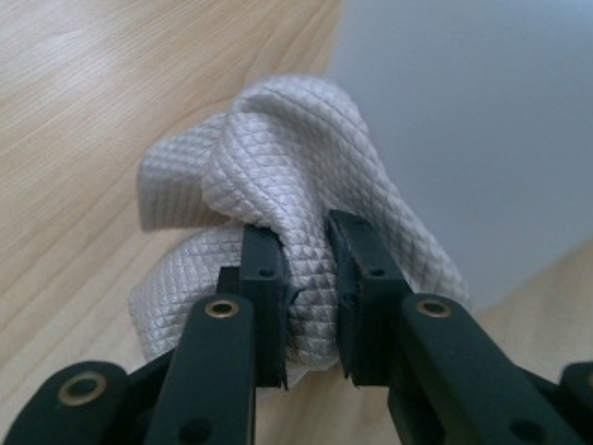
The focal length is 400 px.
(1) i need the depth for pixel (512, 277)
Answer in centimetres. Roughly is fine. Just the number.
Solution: 17
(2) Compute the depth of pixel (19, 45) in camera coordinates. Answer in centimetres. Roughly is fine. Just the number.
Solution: 21
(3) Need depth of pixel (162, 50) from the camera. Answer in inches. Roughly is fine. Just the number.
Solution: 9
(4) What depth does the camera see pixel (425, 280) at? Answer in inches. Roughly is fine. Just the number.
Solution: 4
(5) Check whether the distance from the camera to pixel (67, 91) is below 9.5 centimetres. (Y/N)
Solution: N.
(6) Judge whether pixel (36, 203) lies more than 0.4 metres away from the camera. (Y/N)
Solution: N.
